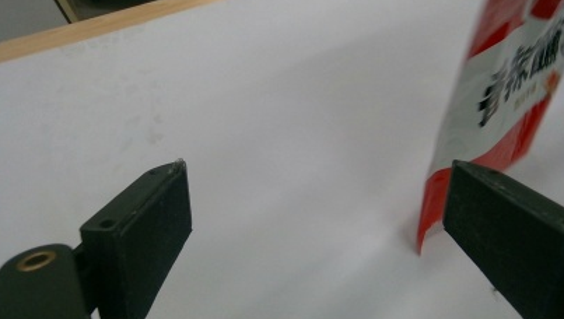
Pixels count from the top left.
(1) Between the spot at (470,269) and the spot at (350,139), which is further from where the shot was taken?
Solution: the spot at (350,139)
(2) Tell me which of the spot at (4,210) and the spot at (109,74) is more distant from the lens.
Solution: the spot at (109,74)
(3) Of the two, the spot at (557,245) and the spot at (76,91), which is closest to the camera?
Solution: the spot at (557,245)
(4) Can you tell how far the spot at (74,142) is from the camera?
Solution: 24.5 cm
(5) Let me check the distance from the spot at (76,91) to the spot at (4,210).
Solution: 12.2 cm
